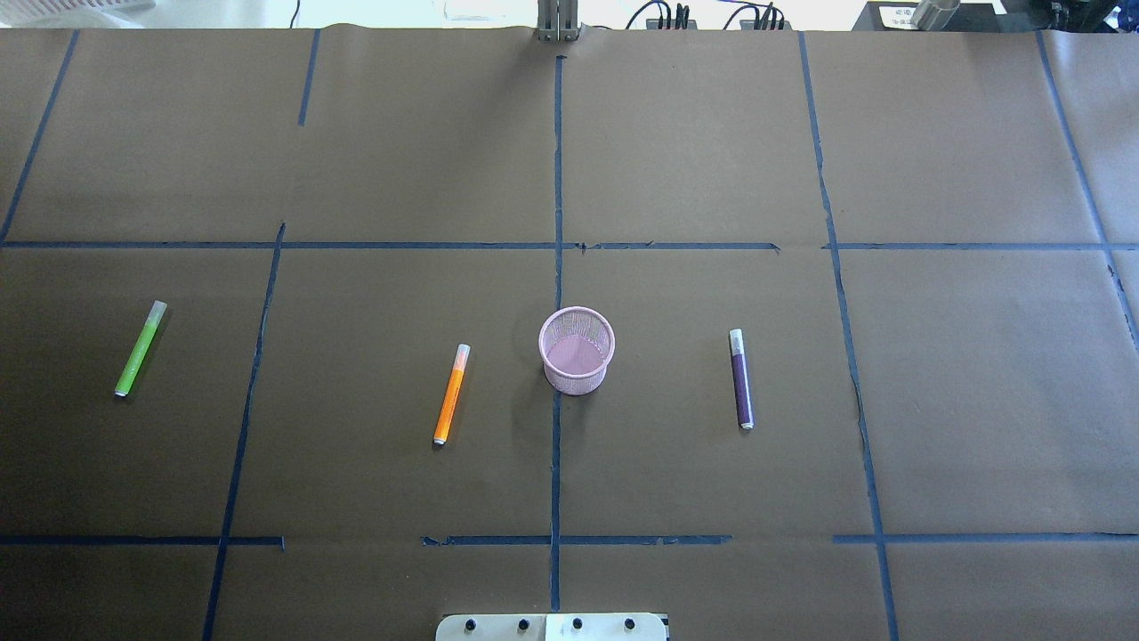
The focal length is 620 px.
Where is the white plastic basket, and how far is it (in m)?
(36, 8), 1.129 m
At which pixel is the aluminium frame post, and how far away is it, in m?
(558, 20), 0.988 m
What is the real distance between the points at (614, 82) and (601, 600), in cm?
76.6
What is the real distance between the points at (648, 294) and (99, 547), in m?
0.75
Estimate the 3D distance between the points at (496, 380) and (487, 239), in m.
0.21
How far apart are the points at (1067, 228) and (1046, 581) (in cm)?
50.3
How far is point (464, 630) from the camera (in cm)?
70.7
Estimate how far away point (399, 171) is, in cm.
94.1
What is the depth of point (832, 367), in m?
0.84
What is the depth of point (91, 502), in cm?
76.3
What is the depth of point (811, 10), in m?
1.20
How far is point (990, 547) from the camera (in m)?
0.76
